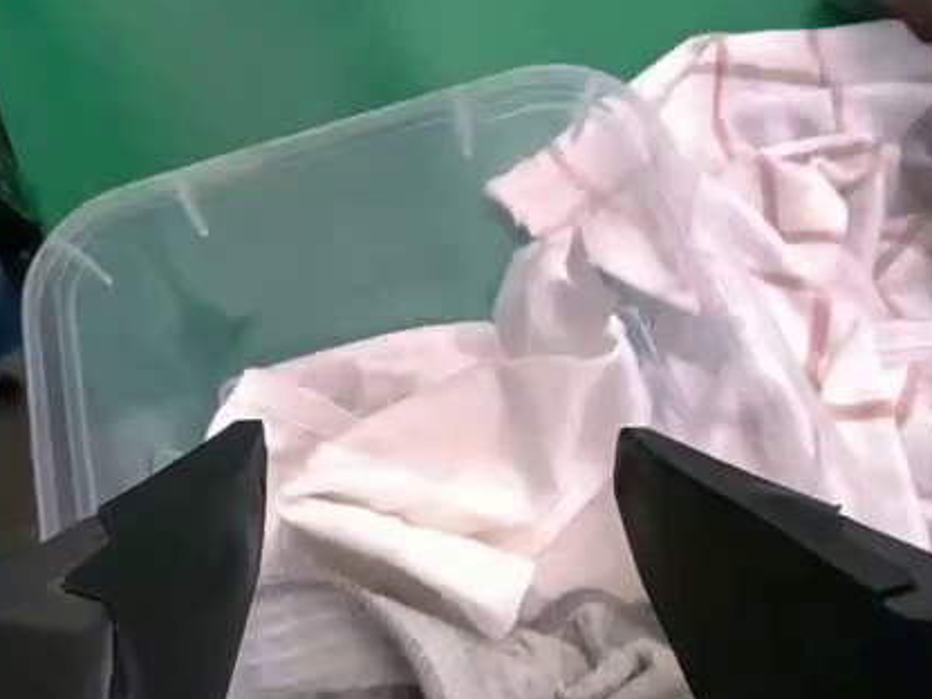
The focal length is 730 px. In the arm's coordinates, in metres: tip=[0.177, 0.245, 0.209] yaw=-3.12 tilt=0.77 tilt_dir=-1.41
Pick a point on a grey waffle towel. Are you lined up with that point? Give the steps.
Grey waffle towel: pixel (357, 662)
Where the gripper would land, going straight down: (463, 538)
Gap right in the picture ≈ -0.031 m
Gap up in the picture ≈ -0.032 m
Picture right, in the arm's axes = (cos(yaw), sin(yaw)) = (cos(-3.12), sin(-3.12)) = (-1.000, -0.022)
Picture up, in the arm's axes = (-sin(yaw), cos(yaw)) = (0.022, -1.000)
Move = gap right * picture right + gap up * picture up = -0.031 * (-1.000, -0.022) + (-0.032) * (0.022, -1.000) = (0.030, 0.033) m
New position = tip + move = (0.177, 0.245) + (0.030, 0.033) = (0.207, 0.278) m
Distance to move = sqrt(0.030^2 + 0.033^2) = 0.045 m
Lined up (within 0.02 m)? 0.045 >= 0.02, so no
